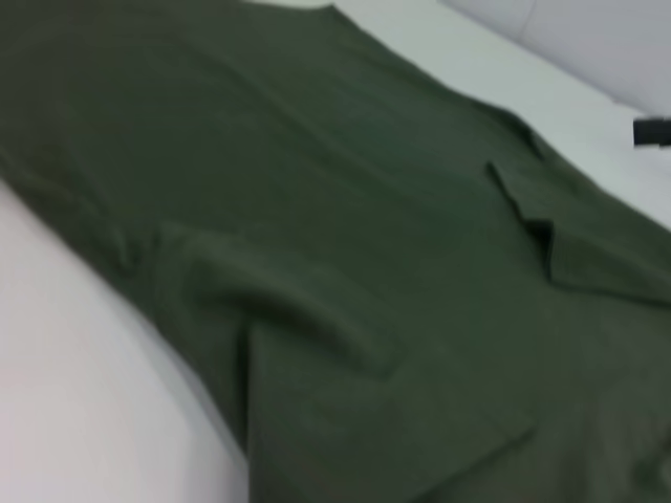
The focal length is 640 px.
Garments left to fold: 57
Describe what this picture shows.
A dark green piece of fabric with a few folds lies spread across a white surface, with a small black object at the right edge.
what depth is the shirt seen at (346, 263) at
I'd say 14.9 inches.
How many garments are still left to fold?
There are 57 garments left to fold.
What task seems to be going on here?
Folding or flattening cloth
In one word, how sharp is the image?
Blurry
